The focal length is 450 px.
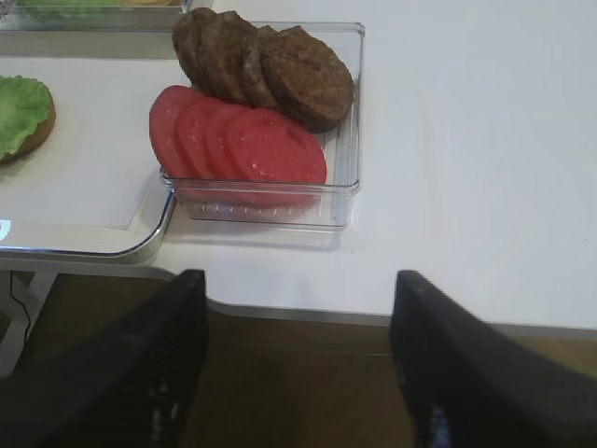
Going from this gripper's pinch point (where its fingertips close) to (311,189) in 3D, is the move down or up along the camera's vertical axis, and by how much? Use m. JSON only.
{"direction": "up", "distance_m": 0.038}

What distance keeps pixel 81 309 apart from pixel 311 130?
1.06 metres

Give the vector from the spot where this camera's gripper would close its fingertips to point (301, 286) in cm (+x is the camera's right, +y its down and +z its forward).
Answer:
(0.1, 2.6, 18.1)

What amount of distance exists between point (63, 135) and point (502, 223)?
0.36m

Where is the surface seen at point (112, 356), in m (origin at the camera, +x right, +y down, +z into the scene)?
(-0.032, 0.025, 0.078)

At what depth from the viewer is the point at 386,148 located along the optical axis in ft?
1.23

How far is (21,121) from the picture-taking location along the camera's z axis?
38.0 cm

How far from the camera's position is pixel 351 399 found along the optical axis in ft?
3.51

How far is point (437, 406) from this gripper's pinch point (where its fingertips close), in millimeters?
42

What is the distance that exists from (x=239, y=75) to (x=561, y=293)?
0.28 m

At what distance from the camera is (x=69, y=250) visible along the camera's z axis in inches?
12.77

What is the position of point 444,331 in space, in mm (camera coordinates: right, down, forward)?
(29, 25, 93)

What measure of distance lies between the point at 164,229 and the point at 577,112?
0.35m

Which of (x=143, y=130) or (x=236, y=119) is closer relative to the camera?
(x=236, y=119)

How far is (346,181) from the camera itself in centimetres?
35.5

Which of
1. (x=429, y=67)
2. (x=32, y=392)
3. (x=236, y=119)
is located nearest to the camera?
(x=32, y=392)

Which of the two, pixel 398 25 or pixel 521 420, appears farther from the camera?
pixel 398 25

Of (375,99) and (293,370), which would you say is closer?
(375,99)

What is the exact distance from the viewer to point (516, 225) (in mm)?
325

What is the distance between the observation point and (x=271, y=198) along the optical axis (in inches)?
12.15

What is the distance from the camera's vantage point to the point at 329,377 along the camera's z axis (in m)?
1.10

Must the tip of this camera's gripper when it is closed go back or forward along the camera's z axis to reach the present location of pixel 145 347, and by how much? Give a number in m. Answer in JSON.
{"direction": "back", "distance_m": 0.033}

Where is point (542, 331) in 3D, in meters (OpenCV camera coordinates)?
(0.149, 0.075, 0.284)

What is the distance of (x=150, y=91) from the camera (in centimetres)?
43.1

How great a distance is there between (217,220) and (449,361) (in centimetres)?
26.3

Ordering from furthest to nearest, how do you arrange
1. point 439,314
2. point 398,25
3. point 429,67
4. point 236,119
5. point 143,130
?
point 398,25
point 429,67
point 143,130
point 236,119
point 439,314

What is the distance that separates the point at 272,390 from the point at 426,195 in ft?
2.91
